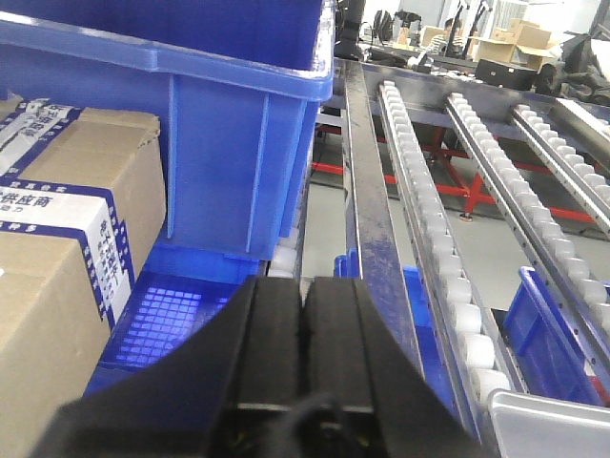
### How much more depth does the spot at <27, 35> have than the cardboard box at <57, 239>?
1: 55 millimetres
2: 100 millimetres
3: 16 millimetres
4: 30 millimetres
1

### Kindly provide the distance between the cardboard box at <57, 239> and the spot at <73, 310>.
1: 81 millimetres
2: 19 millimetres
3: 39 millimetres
3

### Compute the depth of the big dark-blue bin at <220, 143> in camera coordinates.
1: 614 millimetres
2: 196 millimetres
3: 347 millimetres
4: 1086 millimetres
3

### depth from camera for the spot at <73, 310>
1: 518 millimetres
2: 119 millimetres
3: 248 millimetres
3

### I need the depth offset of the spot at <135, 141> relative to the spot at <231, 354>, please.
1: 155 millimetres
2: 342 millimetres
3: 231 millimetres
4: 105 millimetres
3

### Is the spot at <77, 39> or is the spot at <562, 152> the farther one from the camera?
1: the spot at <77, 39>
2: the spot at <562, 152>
2

